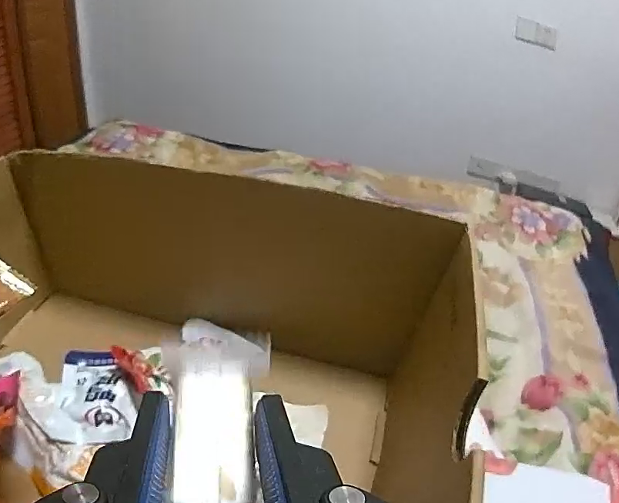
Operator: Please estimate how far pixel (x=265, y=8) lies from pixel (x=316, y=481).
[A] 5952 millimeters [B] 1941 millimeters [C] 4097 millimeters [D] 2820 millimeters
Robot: B
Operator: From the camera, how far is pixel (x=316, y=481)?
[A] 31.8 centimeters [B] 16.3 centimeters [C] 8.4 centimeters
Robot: C
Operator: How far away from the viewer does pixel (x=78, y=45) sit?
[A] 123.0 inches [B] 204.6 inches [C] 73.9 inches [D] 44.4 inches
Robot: C
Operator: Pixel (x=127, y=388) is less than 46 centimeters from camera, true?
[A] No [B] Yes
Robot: B
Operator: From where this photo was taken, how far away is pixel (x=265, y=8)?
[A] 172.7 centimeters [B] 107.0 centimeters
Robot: A
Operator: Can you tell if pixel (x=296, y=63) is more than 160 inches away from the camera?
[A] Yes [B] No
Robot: B
